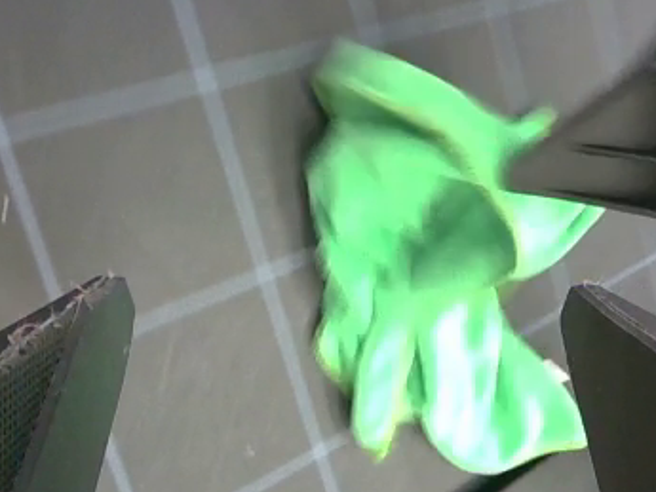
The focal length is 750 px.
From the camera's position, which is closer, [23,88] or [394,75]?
[23,88]

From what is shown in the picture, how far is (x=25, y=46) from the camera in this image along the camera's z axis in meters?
0.350

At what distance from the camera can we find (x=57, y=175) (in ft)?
1.181

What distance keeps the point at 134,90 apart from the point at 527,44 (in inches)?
10.91

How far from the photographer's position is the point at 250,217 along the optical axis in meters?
0.409

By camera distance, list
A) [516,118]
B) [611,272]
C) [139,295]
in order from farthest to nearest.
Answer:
1. [611,272]
2. [516,118]
3. [139,295]

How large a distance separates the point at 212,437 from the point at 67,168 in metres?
0.158

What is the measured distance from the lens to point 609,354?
0.396 feet

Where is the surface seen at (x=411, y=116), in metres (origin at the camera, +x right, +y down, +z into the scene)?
(0.044, -0.068, 0.389)

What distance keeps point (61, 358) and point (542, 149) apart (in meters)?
0.259

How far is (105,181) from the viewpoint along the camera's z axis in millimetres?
371

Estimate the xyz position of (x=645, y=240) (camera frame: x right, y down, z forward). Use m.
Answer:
(0.249, -0.004, 0.575)

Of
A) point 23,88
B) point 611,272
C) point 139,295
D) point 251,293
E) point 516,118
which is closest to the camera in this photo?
point 23,88

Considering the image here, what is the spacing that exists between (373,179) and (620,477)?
31.4 centimetres

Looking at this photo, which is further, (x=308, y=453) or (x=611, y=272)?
(x=611, y=272)

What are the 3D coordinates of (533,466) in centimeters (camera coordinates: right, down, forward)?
(14.2, 15.2, 51.8)

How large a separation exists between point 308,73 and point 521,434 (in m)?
0.268

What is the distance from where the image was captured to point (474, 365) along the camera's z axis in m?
0.458

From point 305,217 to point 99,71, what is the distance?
135 mm

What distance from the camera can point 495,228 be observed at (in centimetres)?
40.8

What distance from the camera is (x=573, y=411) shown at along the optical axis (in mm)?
507

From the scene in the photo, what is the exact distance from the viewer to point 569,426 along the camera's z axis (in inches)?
19.93
